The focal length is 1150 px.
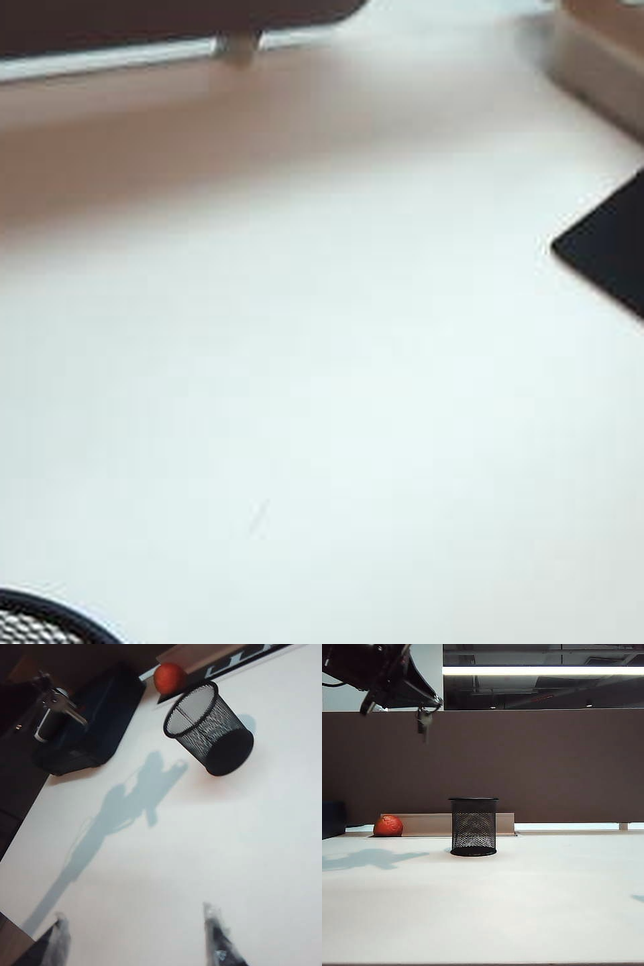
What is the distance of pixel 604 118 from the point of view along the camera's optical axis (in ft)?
2.862

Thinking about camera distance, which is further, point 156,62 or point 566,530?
point 156,62

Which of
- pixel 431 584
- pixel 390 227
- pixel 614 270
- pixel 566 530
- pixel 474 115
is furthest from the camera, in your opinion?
pixel 474 115

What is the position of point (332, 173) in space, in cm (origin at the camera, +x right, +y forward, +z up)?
(0.6, 67.2, 8.4)

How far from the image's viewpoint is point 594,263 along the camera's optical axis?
705mm

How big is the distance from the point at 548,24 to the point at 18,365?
64.4 cm

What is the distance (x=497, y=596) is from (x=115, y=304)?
212 millimetres

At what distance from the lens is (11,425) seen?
451mm

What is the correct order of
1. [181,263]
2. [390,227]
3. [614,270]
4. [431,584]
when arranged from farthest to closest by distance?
1. [614,270]
2. [390,227]
3. [181,263]
4. [431,584]

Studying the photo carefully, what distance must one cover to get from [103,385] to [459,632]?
0.583 ft

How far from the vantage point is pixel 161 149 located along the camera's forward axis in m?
0.629

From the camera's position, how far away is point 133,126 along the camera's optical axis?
0.633m

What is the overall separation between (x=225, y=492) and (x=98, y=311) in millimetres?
107

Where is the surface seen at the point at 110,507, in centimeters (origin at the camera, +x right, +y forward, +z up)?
(-8.0, 43.7, -7.0)

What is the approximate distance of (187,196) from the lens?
60.5 centimetres

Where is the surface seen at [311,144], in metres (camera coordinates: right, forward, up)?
(-0.006, 0.691, 0.104)

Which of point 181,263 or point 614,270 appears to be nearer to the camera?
point 181,263

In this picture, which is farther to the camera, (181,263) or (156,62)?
(156,62)

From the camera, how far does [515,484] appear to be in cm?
53.0

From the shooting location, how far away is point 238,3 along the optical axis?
2.214 feet

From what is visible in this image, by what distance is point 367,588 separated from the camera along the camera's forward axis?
1.482 feet

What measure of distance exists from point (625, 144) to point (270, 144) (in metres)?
0.313

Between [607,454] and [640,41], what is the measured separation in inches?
18.54
